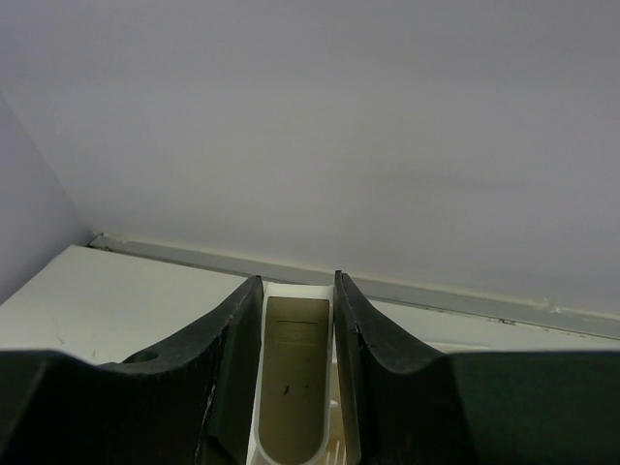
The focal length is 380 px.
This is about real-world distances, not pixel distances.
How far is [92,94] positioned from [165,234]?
0.19 m

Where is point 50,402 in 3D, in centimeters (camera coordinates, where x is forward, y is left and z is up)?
(3.2, 2.2, -1.4)

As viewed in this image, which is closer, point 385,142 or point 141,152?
point 385,142

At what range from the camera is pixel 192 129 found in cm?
38.3

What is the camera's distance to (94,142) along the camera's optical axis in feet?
1.46

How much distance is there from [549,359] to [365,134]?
0.31 m

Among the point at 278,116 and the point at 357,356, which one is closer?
the point at 357,356

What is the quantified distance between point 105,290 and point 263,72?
0.33 meters

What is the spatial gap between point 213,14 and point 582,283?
15.68 inches

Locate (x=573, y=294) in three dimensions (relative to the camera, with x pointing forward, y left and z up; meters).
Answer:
(0.360, -0.250, -0.056)

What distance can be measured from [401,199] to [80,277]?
41.9cm

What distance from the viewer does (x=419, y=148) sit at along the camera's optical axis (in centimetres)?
31.8

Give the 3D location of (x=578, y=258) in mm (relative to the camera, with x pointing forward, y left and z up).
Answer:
(336, -237, -20)

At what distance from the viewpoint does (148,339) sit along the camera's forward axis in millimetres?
400

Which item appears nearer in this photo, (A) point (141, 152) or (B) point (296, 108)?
(B) point (296, 108)

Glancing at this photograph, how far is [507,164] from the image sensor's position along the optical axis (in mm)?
302

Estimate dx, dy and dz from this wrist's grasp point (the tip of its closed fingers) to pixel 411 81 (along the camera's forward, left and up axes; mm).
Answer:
(135, -79, 134)

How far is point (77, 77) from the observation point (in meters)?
0.39

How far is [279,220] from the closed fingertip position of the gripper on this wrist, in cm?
28.3

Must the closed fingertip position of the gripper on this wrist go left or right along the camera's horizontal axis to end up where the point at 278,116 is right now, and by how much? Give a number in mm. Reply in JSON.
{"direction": "left", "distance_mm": 24}

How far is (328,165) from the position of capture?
358 mm

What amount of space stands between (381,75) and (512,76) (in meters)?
0.09

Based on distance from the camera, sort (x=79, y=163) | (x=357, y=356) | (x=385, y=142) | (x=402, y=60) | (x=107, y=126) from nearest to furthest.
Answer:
(x=357, y=356), (x=402, y=60), (x=385, y=142), (x=107, y=126), (x=79, y=163)

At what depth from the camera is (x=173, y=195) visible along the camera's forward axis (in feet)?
1.50

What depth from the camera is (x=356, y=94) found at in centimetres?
30.5

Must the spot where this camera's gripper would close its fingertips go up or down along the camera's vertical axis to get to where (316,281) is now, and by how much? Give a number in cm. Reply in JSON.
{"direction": "down", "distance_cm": 3.4}

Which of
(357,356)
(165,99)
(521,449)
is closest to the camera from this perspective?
(521,449)
